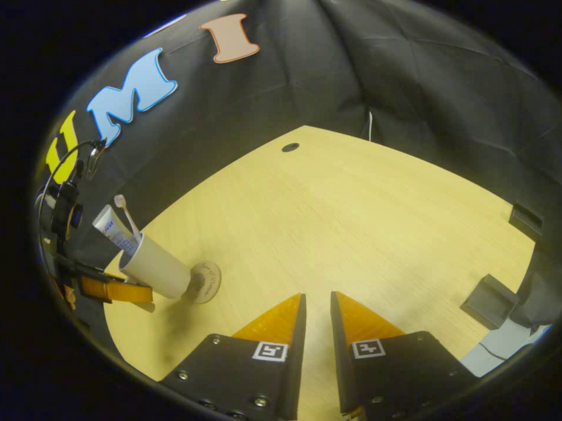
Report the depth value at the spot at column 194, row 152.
0.558 m or so.
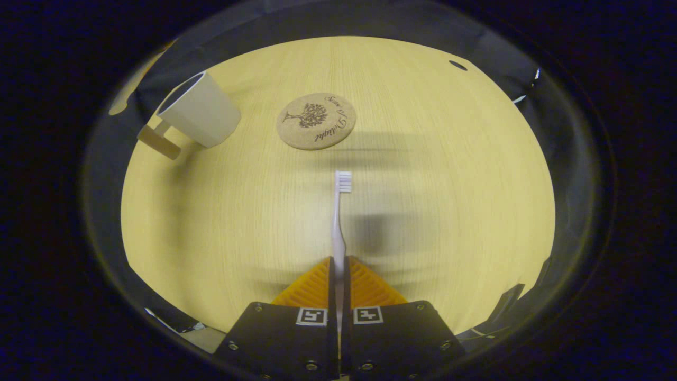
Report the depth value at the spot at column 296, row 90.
0.195 m or so.
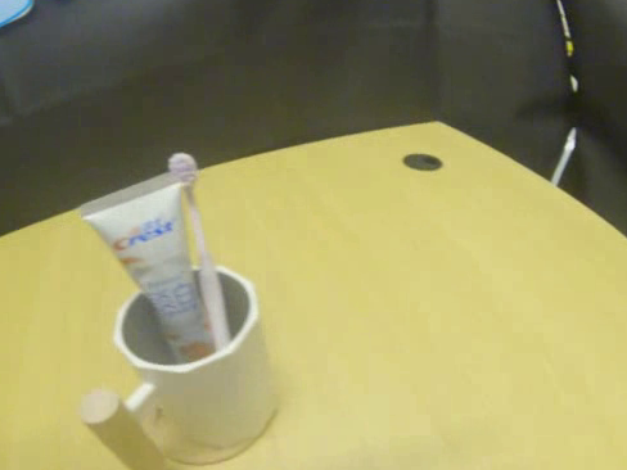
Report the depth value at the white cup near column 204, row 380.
0.183 m or so.
